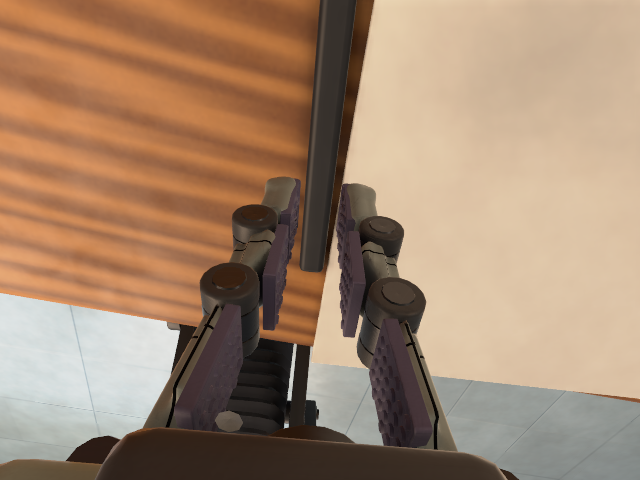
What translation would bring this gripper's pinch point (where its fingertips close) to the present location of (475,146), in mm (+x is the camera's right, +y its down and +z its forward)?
(83, -45, 59)

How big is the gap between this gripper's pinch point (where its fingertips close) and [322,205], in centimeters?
7.8

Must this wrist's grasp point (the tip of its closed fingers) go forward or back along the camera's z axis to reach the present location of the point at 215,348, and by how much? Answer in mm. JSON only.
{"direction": "back", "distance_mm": 61}

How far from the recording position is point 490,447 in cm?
184.2

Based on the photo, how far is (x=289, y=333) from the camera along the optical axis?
290 mm

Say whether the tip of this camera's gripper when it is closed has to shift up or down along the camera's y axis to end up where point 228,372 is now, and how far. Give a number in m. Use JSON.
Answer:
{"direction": "down", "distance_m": 0.034}

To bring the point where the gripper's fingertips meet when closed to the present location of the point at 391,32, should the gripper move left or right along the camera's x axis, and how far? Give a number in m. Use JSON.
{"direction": "right", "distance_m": 0.033}

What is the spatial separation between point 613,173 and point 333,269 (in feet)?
0.55

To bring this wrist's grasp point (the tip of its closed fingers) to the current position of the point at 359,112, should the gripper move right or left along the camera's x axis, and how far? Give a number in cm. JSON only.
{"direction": "right", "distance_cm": 2.1}

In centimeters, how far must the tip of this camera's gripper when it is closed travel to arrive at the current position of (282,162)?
8.4

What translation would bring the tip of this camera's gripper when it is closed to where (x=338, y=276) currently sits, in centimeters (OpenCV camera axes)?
(1.3, 2.9, 11.2)

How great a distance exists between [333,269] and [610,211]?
16.6cm

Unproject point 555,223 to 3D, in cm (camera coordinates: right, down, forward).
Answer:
(14.0, -1.0, 22.4)

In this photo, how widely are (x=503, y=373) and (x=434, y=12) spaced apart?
268mm

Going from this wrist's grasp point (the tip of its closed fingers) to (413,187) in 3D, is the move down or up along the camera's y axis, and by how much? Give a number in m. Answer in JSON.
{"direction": "up", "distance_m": 0.026}

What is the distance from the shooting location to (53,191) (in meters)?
0.23

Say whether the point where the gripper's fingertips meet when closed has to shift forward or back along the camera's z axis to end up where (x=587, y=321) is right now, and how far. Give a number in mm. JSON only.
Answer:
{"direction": "forward", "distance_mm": 128}

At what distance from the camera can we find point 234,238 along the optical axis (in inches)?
4.82

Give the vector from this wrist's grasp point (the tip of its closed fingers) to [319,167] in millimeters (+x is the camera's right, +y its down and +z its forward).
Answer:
(1, -35, 63)

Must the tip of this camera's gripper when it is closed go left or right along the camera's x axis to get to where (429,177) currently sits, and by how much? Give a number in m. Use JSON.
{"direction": "right", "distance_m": 0.062}
